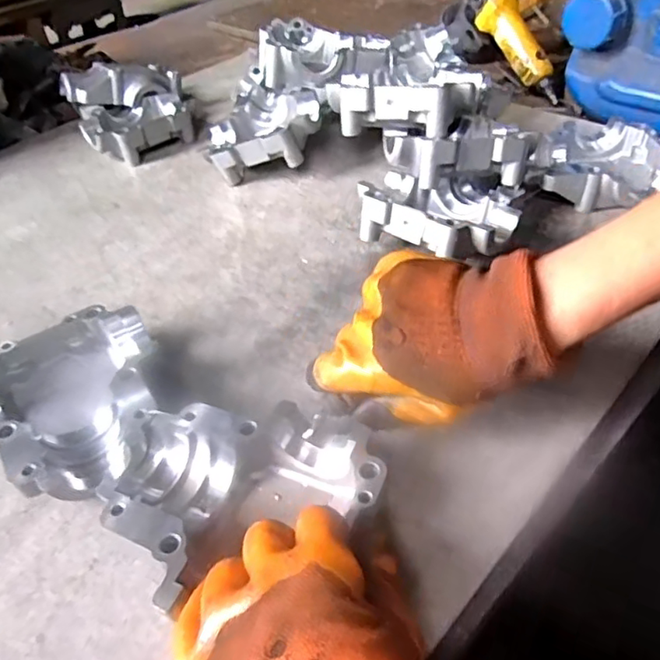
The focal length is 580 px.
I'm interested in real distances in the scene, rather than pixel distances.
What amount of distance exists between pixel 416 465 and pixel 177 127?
554 millimetres

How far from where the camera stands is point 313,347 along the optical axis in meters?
0.459

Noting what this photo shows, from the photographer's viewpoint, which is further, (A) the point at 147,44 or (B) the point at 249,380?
(A) the point at 147,44

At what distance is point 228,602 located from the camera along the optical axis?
9.78 inches

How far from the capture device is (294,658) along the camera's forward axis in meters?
0.230

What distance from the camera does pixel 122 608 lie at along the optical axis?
319 millimetres

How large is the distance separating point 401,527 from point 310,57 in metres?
0.565

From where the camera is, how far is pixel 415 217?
1.580ft

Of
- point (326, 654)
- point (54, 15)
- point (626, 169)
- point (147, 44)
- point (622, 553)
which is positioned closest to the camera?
point (326, 654)

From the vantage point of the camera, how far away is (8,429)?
366 millimetres

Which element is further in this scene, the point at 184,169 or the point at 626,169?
the point at 184,169

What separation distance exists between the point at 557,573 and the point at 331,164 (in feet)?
1.855

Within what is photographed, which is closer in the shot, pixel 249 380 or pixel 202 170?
pixel 249 380

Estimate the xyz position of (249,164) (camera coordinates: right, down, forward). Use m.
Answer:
(-0.089, -0.183, 0.635)

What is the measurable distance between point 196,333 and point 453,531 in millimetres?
253

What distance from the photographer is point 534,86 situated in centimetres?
80.3

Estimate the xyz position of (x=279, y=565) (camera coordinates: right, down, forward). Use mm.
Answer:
(-22, 103, 251)

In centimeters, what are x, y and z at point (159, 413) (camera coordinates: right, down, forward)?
(-10.8, 5.3, 36.4)

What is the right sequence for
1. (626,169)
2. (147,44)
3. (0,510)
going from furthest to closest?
1. (147,44)
2. (626,169)
3. (0,510)

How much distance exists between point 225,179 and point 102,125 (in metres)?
0.207

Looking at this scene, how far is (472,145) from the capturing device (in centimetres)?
51.0

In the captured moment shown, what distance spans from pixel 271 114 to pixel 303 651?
24.04 inches

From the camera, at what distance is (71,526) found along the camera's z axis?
359mm
